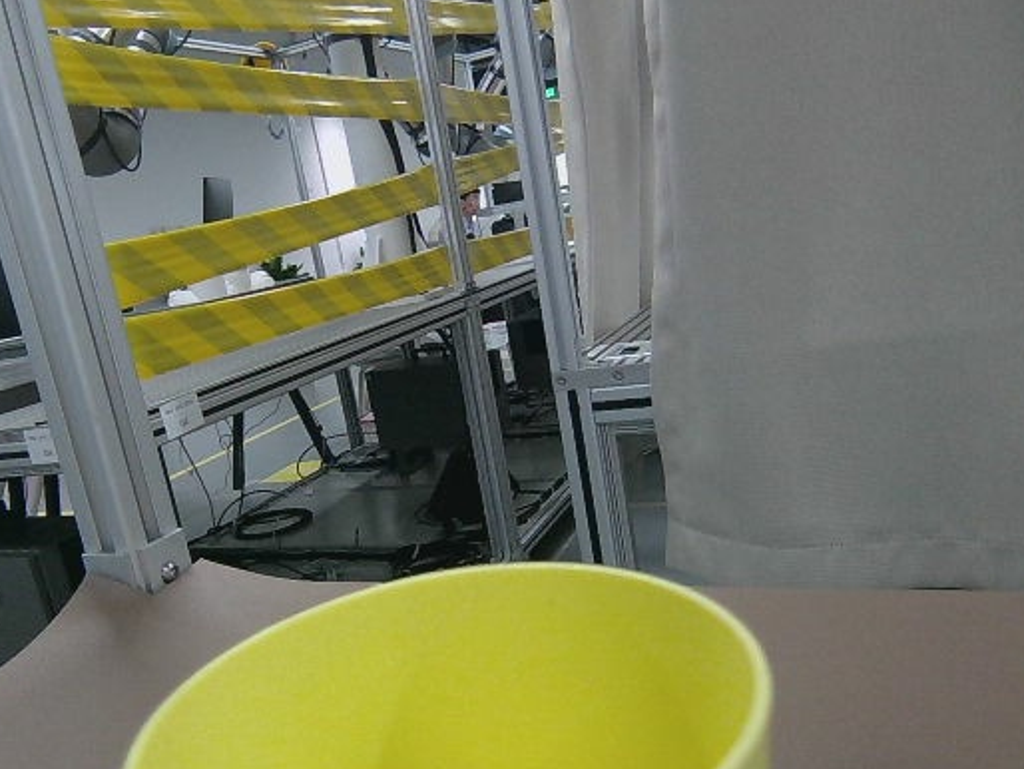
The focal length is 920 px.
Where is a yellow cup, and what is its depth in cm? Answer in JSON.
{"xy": [497, 738], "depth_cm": 15.3}
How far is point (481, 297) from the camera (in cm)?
234.6
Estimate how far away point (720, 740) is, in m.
0.121
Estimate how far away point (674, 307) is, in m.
0.890
